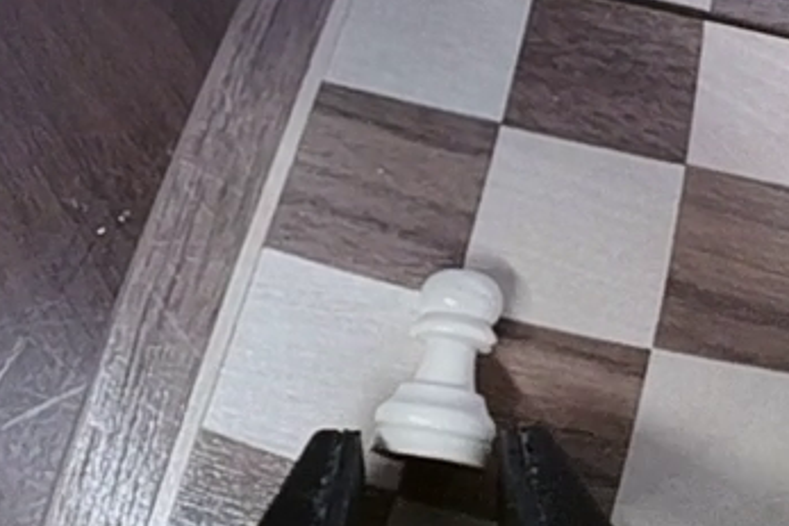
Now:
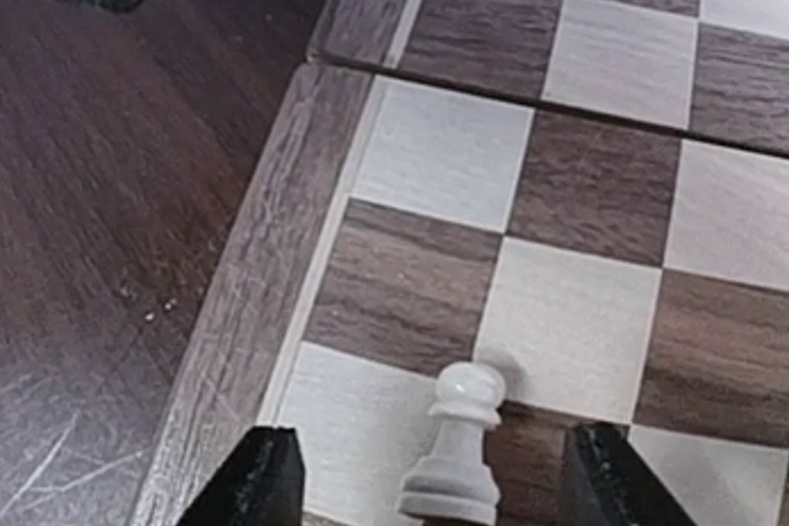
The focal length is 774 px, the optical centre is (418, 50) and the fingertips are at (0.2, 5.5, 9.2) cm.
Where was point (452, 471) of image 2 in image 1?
[439, 402]
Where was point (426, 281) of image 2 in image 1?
[409, 177]
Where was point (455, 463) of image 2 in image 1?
[443, 392]
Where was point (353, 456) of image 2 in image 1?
[322, 385]
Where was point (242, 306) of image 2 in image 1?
[195, 207]
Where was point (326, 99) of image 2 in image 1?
out of view
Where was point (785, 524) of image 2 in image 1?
out of view
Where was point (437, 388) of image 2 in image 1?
[422, 301]
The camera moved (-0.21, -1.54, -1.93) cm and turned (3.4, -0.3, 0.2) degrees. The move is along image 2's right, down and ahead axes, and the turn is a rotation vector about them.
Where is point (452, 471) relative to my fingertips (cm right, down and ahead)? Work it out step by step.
Same point in image 1: (439, 402)
Lens distortion: too large to triangulate
Depth ≈ 10.9 cm
Right of the camera ≈ 0.5 cm
Down from the camera ≈ 6.6 cm
Offset = (right, down, depth) - fingertips = (0.5, 6.6, 10.9) - (0.2, 5.5, 9.2) = (0.3, 1.1, 1.7) cm
Between the fingers? maybe
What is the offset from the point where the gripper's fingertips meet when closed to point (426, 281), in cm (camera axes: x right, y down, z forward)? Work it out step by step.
Same point in image 1: (409, 177)
Lens distortion: too large to triangulate
Depth ≈ 13.8 cm
Right of the camera = (x - centre x) · depth / focal length = (426 - 418) · 13.8 / 774 = 0.1 cm
Down from the camera = (y - centre y) · depth / focal length = (281 - 50) · 13.8 / 774 = 4.1 cm
Offset = (right, down, depth) - fingertips = (0.1, 4.1, 13.8) - (0.2, 5.5, 9.2) = (-0.1, -1.4, 4.6) cm
Between the fingers? no
